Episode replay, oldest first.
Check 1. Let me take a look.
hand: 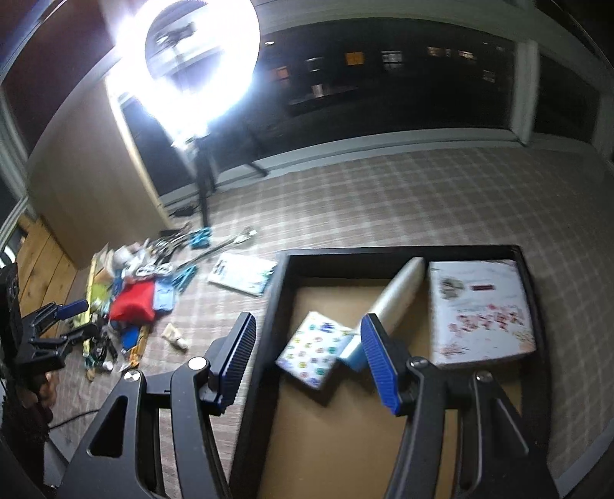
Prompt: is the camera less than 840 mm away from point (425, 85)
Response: Yes

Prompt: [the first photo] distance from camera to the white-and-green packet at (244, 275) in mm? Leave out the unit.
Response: 353

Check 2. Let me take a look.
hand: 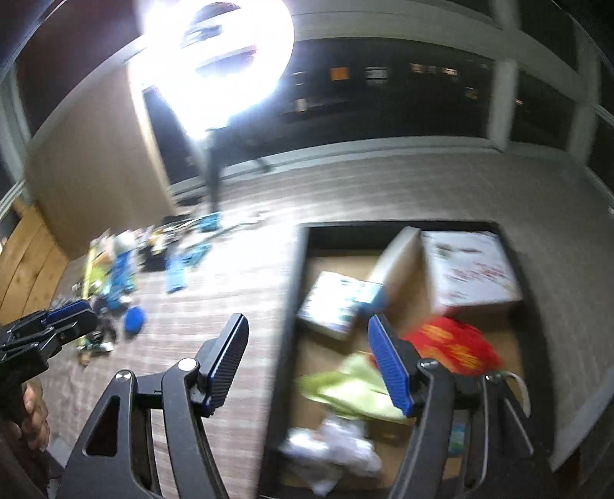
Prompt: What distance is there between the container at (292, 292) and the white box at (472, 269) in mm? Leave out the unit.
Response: 231

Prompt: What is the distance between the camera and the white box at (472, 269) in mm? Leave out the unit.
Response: 250

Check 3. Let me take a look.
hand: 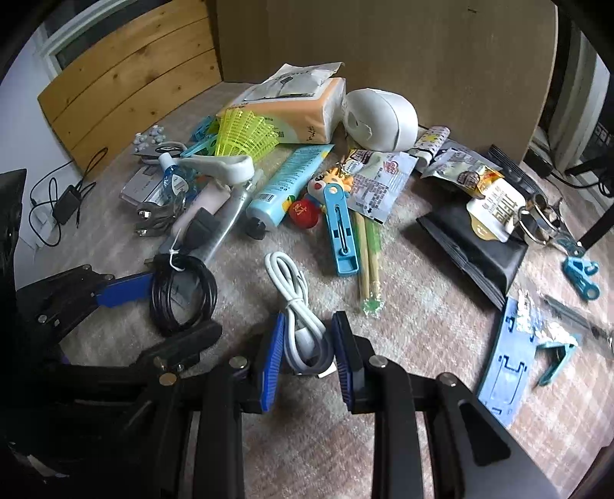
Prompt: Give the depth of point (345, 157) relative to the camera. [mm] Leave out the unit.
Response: 170

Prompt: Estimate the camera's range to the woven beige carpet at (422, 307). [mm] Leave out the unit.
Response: 123

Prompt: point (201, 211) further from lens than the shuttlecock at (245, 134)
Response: No

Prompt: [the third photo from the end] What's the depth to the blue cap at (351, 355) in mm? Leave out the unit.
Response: 207

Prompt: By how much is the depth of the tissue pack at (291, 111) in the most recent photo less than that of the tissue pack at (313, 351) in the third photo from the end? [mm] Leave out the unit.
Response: 60

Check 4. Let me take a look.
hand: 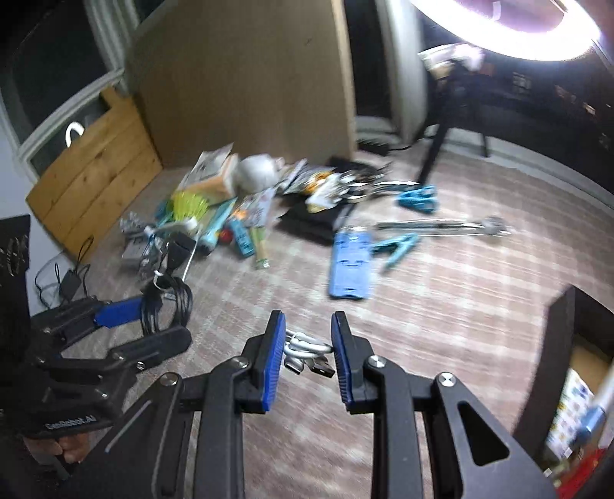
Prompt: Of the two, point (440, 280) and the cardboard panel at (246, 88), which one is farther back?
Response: cardboard panel at (246, 88)

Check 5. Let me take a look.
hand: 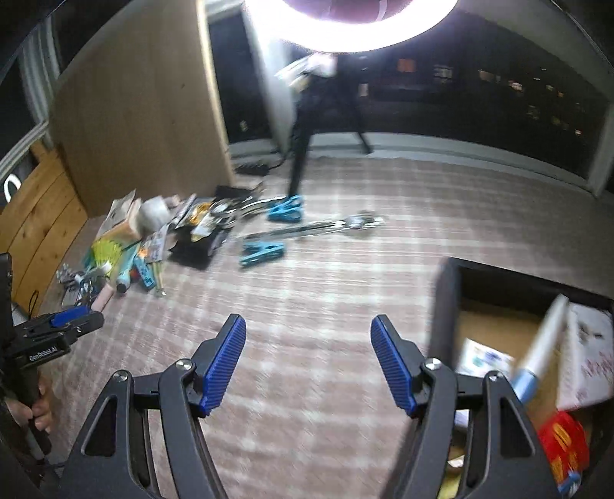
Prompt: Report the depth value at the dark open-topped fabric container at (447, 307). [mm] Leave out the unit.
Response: 167

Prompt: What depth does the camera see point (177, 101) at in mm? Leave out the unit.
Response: 272

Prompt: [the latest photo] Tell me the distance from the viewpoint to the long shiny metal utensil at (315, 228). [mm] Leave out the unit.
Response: 296

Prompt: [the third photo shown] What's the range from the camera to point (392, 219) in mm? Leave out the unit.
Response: 154

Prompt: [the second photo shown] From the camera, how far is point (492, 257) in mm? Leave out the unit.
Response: 253

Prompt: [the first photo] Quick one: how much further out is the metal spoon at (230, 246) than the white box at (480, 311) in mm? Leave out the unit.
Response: 204

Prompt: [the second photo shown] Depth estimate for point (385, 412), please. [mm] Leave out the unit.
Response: 179

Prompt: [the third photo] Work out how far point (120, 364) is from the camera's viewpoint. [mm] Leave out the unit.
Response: 130

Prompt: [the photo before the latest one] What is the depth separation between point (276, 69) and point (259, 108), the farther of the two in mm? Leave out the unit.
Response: 59

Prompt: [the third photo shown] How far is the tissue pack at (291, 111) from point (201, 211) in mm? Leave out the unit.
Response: 108

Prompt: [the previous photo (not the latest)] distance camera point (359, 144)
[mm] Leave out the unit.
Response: 365

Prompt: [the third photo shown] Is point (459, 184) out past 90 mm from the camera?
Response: Yes

